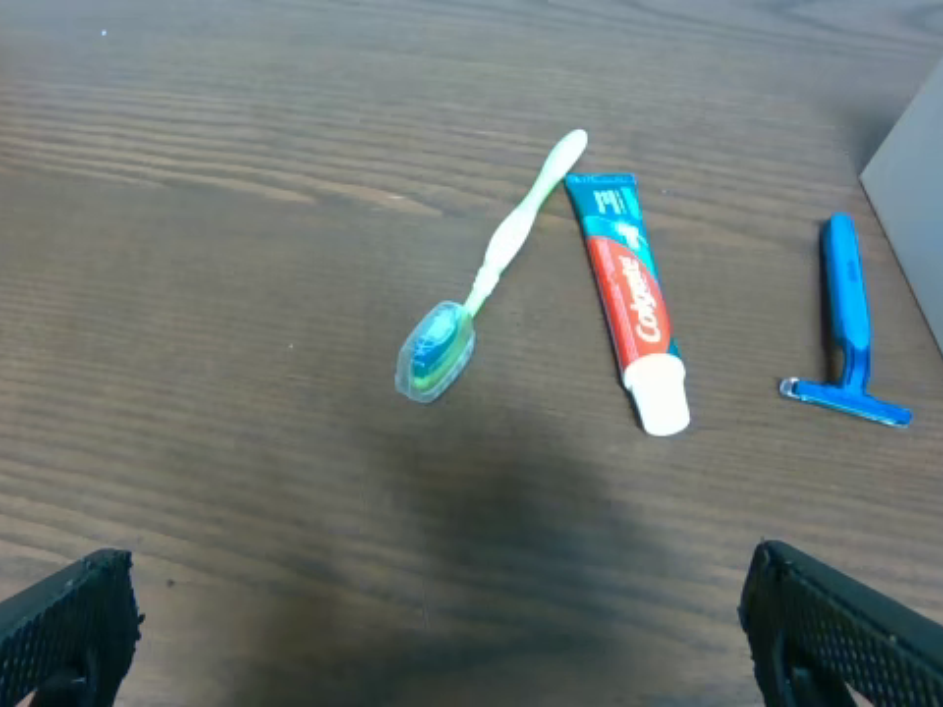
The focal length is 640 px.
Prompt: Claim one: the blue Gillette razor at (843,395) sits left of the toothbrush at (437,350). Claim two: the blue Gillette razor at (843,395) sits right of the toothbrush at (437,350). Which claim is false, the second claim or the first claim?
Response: the first claim

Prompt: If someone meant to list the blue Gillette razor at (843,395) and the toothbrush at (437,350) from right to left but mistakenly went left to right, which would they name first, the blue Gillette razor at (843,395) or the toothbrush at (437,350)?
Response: the toothbrush

